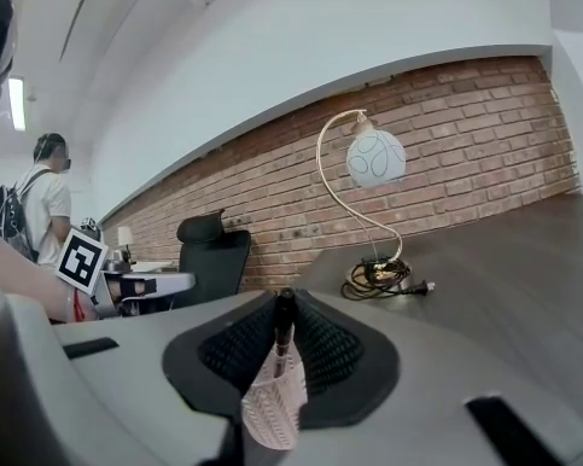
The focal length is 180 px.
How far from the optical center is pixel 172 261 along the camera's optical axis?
1.443 metres

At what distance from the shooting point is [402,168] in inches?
13.11

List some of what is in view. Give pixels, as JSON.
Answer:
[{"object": "dark pen", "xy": [283, 321]}]

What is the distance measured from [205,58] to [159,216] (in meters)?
1.350

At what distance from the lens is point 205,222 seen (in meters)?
0.908

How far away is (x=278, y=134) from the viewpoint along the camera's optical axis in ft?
2.774

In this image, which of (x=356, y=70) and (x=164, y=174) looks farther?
(x=164, y=174)

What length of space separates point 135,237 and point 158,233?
0.665 meters

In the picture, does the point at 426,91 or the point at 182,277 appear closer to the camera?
the point at 182,277

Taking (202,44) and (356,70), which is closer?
(356,70)

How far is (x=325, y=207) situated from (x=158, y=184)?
1.505 meters

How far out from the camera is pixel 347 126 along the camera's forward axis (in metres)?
0.704

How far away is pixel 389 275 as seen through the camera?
36.1 centimetres

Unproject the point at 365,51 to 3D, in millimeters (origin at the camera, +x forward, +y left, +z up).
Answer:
(479, -304, 710)

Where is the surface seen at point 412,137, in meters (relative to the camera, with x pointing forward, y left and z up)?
(0.604, -0.505, 0.378)

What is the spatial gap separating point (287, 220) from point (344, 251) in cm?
32.8

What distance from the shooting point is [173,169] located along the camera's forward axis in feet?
3.760

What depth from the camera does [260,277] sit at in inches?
40.98
